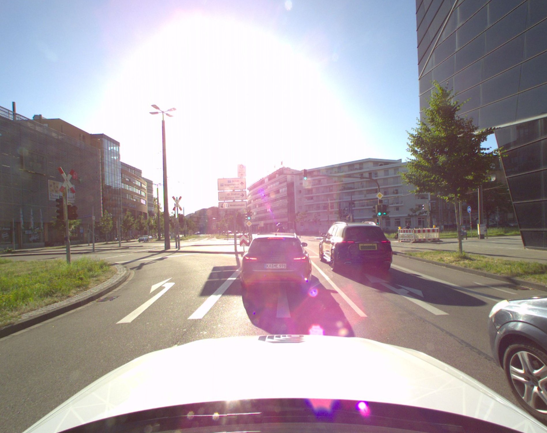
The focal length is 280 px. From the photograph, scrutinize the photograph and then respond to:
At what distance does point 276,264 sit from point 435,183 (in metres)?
8.62

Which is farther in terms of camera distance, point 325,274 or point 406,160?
point 406,160

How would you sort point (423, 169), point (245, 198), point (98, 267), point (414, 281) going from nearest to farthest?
point (414, 281)
point (98, 267)
point (423, 169)
point (245, 198)

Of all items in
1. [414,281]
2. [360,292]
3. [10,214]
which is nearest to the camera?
[360,292]

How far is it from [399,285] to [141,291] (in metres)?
6.92

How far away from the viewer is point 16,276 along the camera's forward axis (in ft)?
34.0

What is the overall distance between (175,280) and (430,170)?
10608 millimetres

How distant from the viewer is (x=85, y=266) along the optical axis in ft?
40.3

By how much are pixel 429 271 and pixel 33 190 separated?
65758 millimetres

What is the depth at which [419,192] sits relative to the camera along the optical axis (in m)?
12.7

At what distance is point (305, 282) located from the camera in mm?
6684

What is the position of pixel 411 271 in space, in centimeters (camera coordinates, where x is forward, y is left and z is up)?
(952, -480, -190)

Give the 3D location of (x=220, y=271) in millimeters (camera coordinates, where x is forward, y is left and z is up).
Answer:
(10327, 1971, -2037)

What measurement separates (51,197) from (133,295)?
63.8 meters

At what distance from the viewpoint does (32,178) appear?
52681mm

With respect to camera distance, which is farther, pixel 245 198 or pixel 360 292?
pixel 245 198

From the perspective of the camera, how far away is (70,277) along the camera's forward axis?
9.32 m

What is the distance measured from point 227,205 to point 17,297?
1386cm

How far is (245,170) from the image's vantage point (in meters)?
19.7

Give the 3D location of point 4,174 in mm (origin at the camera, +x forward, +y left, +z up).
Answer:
(48222, 45365, 6848)

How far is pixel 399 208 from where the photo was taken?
78524 mm

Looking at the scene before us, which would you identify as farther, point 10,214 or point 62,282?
point 10,214

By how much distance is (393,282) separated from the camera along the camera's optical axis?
7.68 meters
